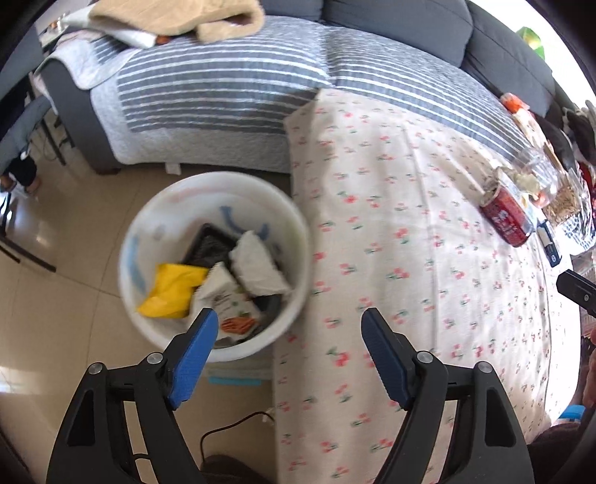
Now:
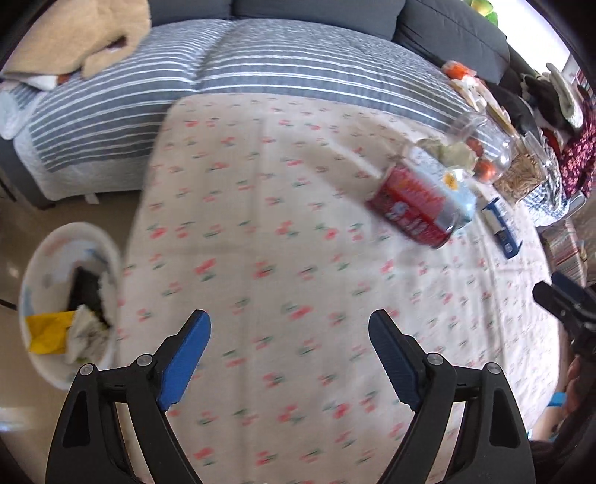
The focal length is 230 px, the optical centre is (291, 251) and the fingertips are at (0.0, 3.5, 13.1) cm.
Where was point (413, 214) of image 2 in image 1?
[510, 220]
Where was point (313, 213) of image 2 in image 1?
[455, 209]
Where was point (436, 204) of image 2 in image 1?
[522, 216]
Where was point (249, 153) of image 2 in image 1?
[406, 153]
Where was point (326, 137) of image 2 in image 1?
[447, 154]
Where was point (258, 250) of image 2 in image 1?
[433, 227]
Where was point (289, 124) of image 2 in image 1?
[422, 137]
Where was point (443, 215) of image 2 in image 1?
[526, 223]
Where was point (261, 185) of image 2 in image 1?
[422, 181]
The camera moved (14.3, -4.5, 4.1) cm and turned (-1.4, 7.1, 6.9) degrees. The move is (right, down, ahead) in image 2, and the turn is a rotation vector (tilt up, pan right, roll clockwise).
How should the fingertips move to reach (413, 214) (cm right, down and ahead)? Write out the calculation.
Match in image 1: (510, 220)
Lens distortion: too large to triangulate
Estimated depth ≈ 18.3 cm
Right of the camera ≈ 10.9 cm
Down from the camera ≈ -3.3 cm
Offset = (right, down, depth) − fingertips = (10.9, -3.3, 18.3) − (0.0, 3.5, 13.1) = (10.9, -6.8, 5.2) cm
Is that point where the fingertips would close? no
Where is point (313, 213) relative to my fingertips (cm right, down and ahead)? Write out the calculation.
Match in image 1: (455, 209)
Lens distortion: too large to triangulate
Estimated depth ≈ 20.3 cm
Right of the camera = (x − centre x) × depth ÷ focal length = (313 − 291) × 20.3 ÷ 230 = 1.9 cm
Down from the camera = (y − centre y) × depth ÷ focal length = (213 − 251) × 20.3 ÷ 230 = -3.4 cm
Offset = (right, down, depth) − fingertips = (1.9, -3.4, 20.3) − (0.0, 3.5, 13.1) = (1.9, -6.9, 7.2) cm
Is that point where the fingertips would close? no
